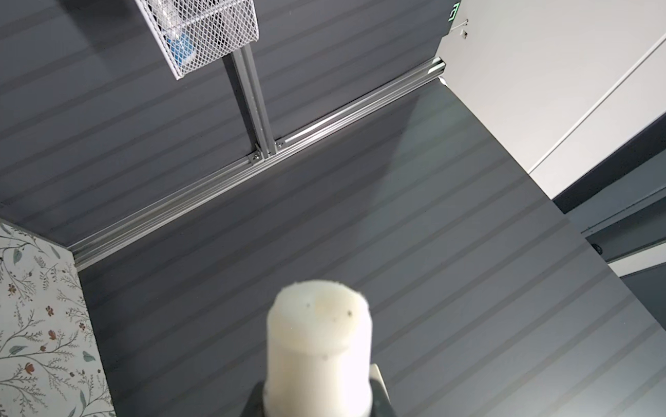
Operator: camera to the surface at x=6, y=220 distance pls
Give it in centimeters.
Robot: 55.9cm.
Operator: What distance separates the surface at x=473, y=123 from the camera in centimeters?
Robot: 83.7cm.
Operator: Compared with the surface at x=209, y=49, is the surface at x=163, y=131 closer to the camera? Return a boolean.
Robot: False
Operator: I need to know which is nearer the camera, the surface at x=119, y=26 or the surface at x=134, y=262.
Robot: The surface at x=119, y=26.
